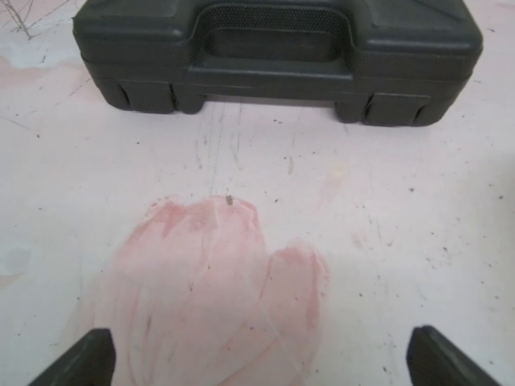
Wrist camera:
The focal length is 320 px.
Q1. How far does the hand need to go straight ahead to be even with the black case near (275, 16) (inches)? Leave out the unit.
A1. 6.1

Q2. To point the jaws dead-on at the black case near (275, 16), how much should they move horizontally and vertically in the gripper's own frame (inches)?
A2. right by 0.3 / up by 3.1

